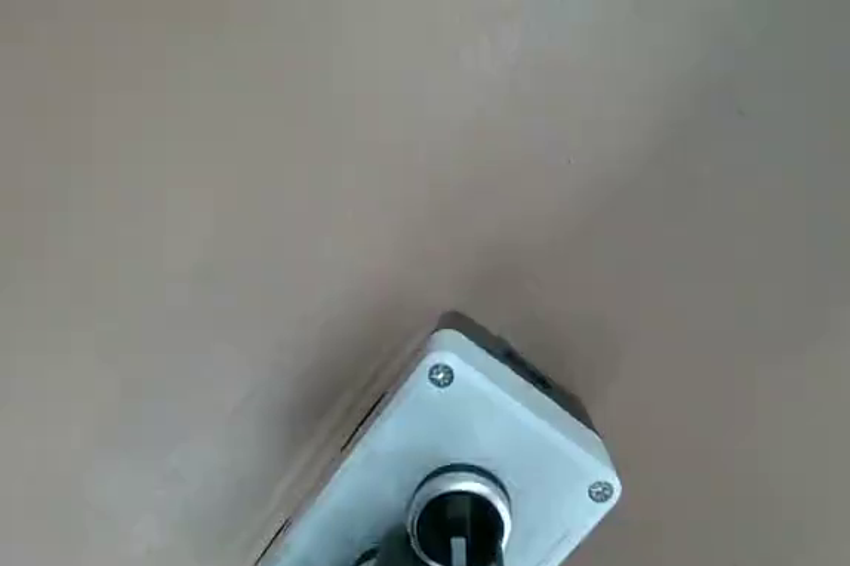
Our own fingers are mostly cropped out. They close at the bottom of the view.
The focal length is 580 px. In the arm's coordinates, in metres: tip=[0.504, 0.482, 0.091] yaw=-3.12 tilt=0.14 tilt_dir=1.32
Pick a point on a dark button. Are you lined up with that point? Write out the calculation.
Dark button: pixel (459, 500)
Where the gripper would land: (444, 557)
Gap right in the picture ≈ 0.004 m
Gap up in the picture ≈ 0.014 m
Picture right, in the arm's axes = (cos(yaw), sin(yaw)) = (cos(-3.12), sin(-3.12)) = (-1.000, -0.022)
Picture up, in the arm's axes = (-sin(yaw), cos(yaw)) = (0.022, -1.000)
Move = gap right · picture right + gap up · picture up = 0.004 · (-1.000, -0.022) + 0.014 · (0.022, -1.000) = (-0.004, -0.014) m
Goal = tip + move = (0.504, 0.482) + (-0.004, -0.014) = (0.500, 0.468) m
Length of the move = √((-0.004)² + (-0.014)²) = 0.015 m
Lined up (within 0.02 m)? 0.015 < 0.02, so yes
